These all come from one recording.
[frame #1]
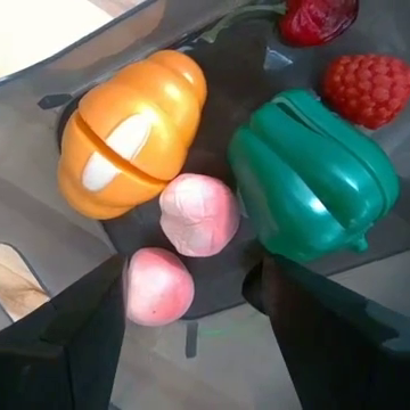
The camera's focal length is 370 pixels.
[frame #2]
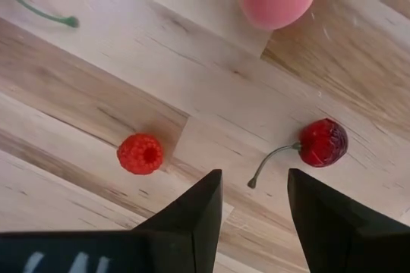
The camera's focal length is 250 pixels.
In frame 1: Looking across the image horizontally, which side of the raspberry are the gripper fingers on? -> Left
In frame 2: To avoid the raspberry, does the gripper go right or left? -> Right
